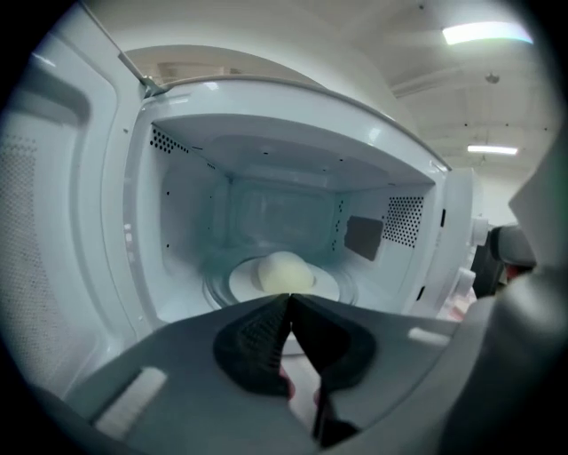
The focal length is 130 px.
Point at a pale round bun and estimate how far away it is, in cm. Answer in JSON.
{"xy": [284, 271], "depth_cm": 16.6}
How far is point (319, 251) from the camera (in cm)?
38.1
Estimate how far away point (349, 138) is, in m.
0.084
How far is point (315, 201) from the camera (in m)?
0.358
